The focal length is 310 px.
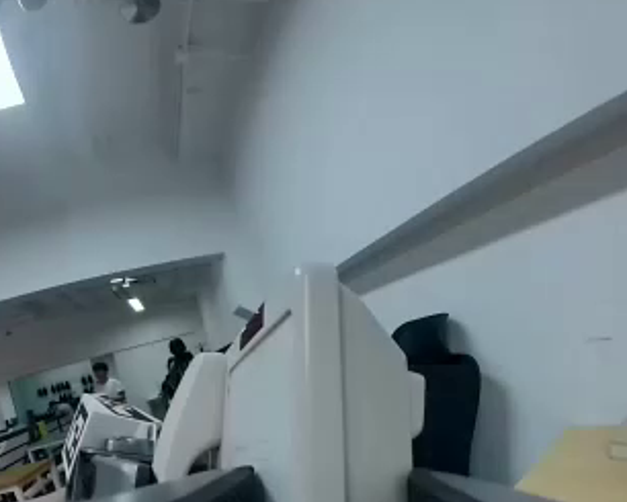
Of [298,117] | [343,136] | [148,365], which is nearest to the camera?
[343,136]

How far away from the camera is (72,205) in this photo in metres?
2.608

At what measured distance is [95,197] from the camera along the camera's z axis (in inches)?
107.03

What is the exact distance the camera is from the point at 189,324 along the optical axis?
4.835m

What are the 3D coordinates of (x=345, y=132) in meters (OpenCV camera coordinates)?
(0.130, -0.509, 1.329)

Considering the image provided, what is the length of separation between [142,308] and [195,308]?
0.891 meters

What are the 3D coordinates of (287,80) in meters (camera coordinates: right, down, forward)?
(-0.151, -0.984, 1.761)

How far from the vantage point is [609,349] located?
1.902 feet

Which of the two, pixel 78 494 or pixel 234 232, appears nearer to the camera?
pixel 78 494

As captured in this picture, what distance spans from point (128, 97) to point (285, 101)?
5.116 ft

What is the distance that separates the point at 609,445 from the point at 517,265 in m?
0.570

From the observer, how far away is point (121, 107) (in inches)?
97.48

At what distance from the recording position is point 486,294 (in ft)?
3.110

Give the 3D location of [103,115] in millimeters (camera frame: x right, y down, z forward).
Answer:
(-1816, -1256, 2466)

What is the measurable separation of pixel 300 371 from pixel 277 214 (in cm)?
211.2

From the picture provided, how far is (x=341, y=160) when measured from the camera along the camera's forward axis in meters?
1.377

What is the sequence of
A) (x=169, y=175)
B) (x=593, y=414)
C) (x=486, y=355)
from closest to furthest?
(x=593, y=414), (x=486, y=355), (x=169, y=175)

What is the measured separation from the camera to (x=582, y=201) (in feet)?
2.152

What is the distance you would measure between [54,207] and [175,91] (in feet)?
5.043

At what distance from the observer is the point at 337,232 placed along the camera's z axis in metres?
1.477

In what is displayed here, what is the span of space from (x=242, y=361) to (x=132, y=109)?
10.430 ft

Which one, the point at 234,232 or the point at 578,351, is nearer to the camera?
the point at 578,351

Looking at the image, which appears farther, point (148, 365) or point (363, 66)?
point (148, 365)
